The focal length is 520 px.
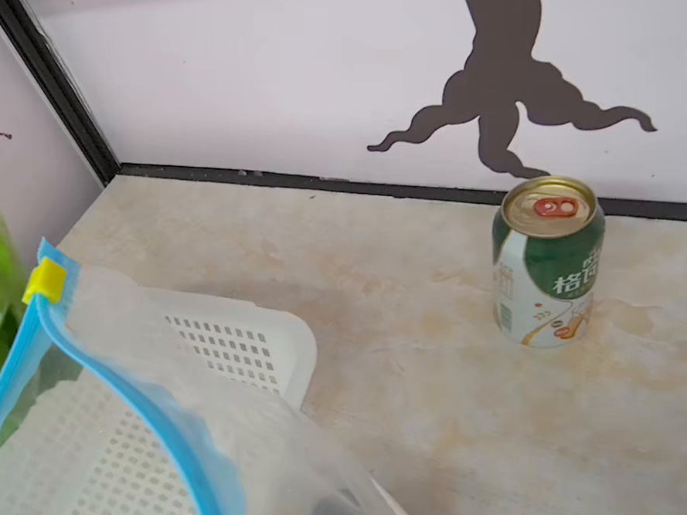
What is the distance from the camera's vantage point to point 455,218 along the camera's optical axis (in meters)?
0.55

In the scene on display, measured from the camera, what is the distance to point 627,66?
0.49 metres

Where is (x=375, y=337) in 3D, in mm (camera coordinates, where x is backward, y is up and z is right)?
(-478, -68, 24)

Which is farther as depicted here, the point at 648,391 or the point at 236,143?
the point at 236,143

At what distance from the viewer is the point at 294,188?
0.66 meters

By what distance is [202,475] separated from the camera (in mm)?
93

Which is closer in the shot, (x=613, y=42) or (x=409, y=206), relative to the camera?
(x=613, y=42)

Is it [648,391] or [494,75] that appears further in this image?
[494,75]

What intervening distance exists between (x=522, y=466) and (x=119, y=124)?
26.44 inches

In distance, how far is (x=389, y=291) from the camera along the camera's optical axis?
509 millimetres

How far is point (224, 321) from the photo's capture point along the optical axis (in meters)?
0.39

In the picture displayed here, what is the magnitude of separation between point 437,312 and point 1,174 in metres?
0.61

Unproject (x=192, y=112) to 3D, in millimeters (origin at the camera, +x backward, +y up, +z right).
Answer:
(-681, 180, -204)

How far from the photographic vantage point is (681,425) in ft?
1.27

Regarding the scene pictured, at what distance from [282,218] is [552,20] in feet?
0.99

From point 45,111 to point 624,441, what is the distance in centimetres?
77.7

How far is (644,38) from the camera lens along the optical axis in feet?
1.55

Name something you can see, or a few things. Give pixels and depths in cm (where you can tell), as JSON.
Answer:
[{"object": "white perforated basket", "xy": [236, 321], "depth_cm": 39.0}, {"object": "blue zipper", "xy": [154, 408]}, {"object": "zip-top bag", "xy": [322, 474]}, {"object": "green-and-white can", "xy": [546, 265], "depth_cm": 37.4}]
